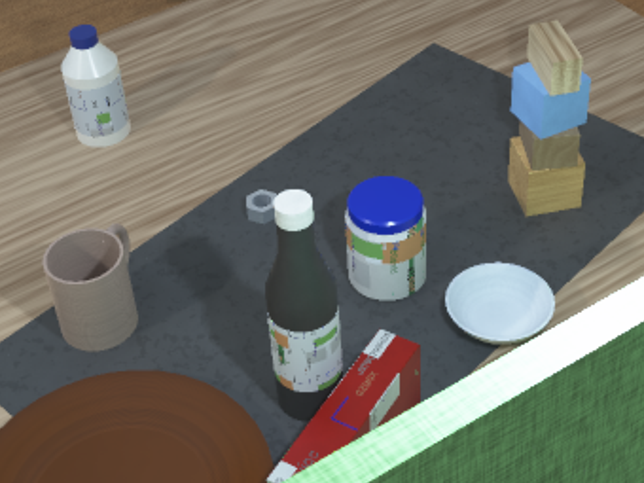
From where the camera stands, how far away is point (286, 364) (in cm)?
104.6

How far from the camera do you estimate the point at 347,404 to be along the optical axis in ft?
3.266

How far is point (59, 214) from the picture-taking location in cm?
131.2

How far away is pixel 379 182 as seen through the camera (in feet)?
3.822

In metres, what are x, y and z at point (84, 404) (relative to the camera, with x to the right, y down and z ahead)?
(-0.212, 0.145, 1.102)

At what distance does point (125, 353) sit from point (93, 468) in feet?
0.442

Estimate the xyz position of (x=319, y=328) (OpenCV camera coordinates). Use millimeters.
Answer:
(-3, 71, 1014)

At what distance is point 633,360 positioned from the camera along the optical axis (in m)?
0.569

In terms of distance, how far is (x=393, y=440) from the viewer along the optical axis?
1.679 ft

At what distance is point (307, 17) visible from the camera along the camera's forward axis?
5.142ft

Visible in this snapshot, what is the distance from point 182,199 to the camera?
1.319 m

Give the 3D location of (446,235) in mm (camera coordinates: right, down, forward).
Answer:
(126, -6, 1255)

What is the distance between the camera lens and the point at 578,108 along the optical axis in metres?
1.199
